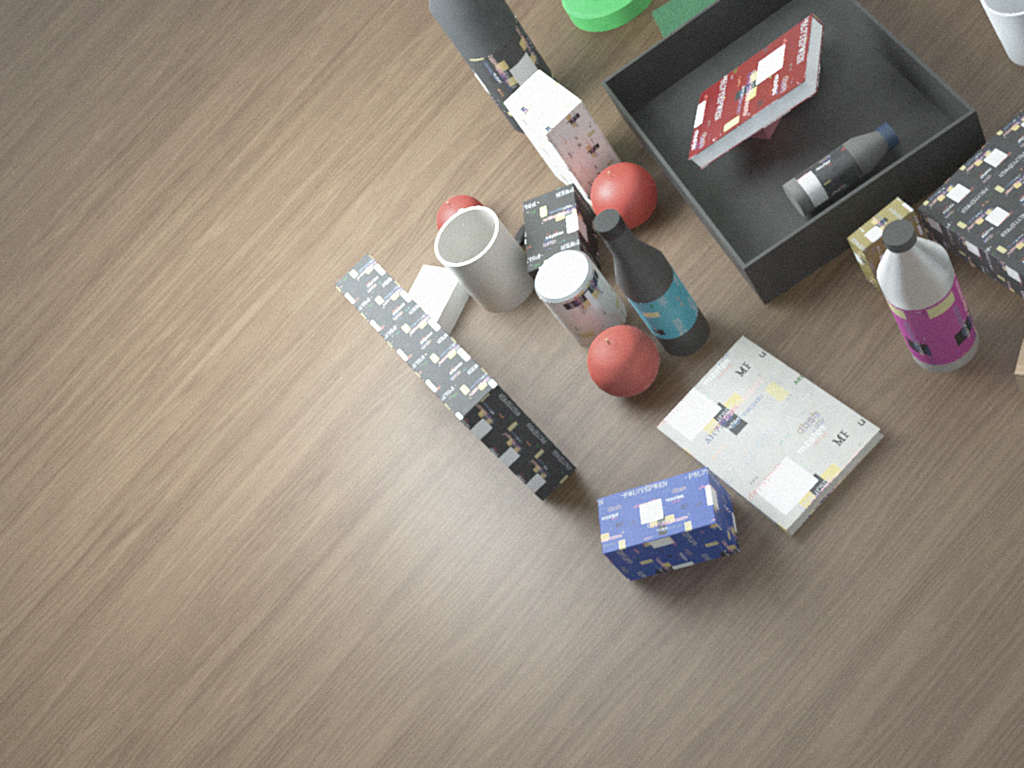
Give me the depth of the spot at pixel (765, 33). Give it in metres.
about 1.8 m
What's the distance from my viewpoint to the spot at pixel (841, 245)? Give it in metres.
about 1.5 m
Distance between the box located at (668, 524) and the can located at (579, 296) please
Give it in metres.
about 0.3 m
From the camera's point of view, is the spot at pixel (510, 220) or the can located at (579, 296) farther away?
the spot at pixel (510, 220)
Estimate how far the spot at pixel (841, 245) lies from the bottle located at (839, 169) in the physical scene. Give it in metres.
about 0.1 m
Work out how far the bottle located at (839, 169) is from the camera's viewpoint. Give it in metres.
about 1.6 m
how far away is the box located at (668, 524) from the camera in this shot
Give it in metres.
about 1.4 m
